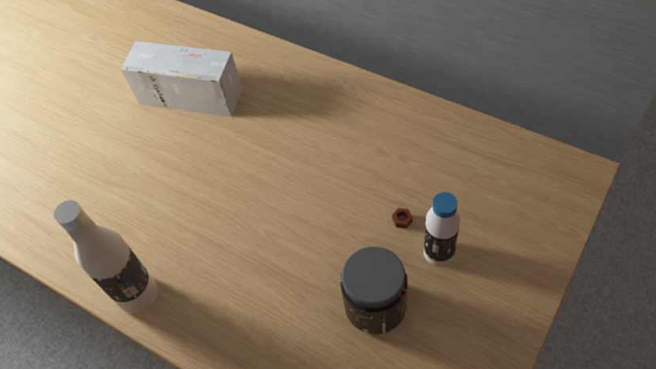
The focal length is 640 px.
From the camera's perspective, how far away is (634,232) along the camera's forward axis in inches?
69.89

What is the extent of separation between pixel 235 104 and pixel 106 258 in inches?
15.59

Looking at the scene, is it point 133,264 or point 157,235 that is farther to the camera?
point 157,235

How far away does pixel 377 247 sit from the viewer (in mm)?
800

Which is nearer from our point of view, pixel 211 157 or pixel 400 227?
pixel 400 227

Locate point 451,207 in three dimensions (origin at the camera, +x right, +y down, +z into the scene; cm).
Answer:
(15.0, 2.8, 78.2)

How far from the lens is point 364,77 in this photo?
42.88 inches

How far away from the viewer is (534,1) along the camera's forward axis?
1.12m

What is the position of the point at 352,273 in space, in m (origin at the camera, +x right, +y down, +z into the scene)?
(0.030, 0.108, 0.784)

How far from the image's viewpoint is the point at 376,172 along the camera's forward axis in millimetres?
983

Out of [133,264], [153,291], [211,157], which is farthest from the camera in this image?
[211,157]

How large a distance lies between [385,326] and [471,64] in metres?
0.70

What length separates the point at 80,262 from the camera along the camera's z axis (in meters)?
0.78

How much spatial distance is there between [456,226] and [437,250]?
56 mm

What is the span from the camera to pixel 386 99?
41.68 inches

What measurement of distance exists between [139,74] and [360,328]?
538 millimetres

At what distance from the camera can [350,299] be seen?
2.572ft

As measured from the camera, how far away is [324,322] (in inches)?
33.89

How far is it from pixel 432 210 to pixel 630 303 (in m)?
1.12

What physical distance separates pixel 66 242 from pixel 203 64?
1.131ft

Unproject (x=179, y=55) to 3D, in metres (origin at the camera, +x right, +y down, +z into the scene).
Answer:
(-0.240, -0.209, 1.033)

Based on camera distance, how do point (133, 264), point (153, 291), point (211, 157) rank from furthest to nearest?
point (211, 157), point (153, 291), point (133, 264)
